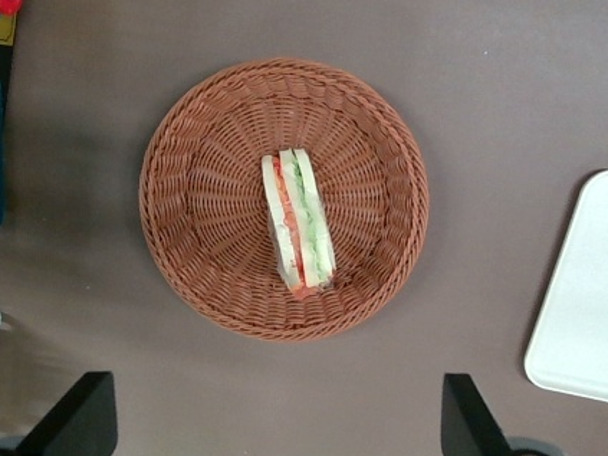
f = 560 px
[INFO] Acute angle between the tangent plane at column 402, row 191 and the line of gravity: 27°
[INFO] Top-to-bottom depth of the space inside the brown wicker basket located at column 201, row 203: 45mm
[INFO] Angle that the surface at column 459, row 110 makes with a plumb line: 90°
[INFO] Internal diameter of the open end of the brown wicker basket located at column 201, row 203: 274mm
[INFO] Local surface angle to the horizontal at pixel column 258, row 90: 53°
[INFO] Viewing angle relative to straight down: 16°
